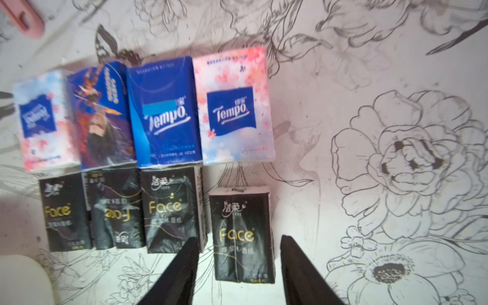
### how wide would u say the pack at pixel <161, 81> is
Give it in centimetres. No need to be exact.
5cm

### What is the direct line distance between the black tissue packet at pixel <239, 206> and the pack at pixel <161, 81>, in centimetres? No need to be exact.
10cm

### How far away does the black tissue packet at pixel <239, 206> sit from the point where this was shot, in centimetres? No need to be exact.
12cm

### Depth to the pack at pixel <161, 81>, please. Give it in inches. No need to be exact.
5in

